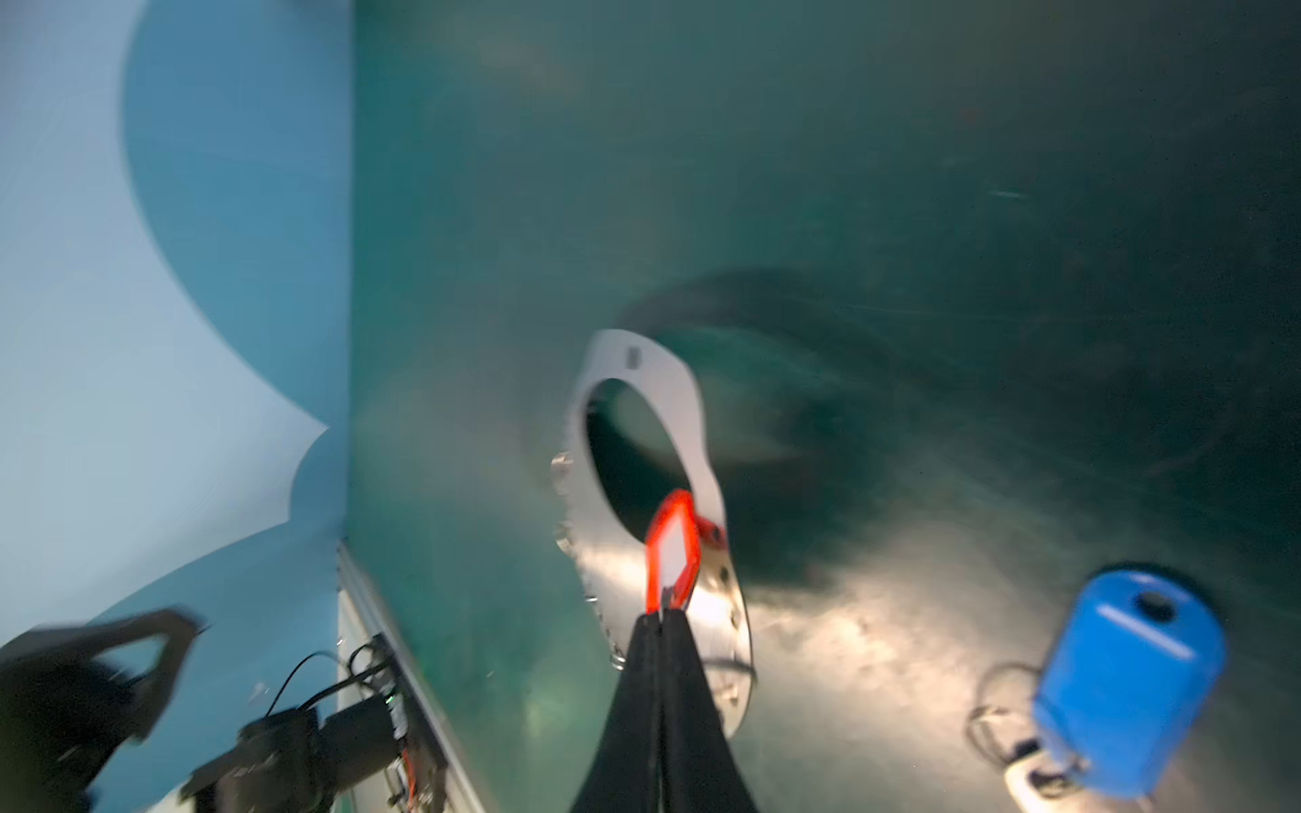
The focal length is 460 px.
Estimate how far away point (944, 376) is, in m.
0.129
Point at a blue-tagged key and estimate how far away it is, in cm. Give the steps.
Pixel: (1136, 664)
Edge pixels: (1073, 777), (1176, 584)
Span in the image = √((1176 - 1073)² + (777 - 584)²) = 219 px
Physical span ≈ 4.9 cm
Depth = focal length · physical span / span in the image = 460 · 4.9 / 219 = 10.3 cm
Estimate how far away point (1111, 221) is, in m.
0.105
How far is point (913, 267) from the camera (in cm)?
13.4
